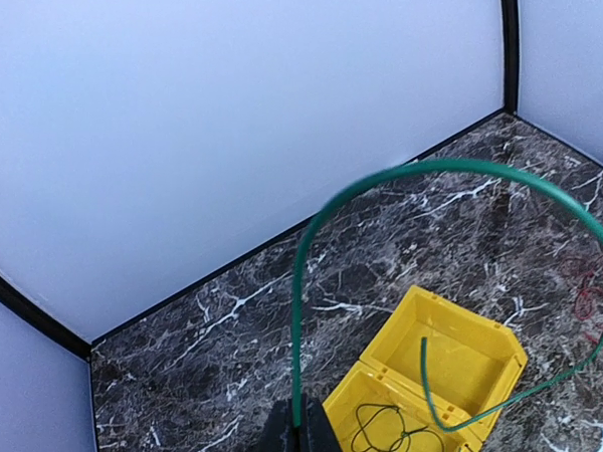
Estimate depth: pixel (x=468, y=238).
Roughly 52.9 centimeters.
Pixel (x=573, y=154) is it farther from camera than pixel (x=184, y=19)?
Yes.
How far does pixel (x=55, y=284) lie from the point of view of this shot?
Roughly 53.5 centimeters.
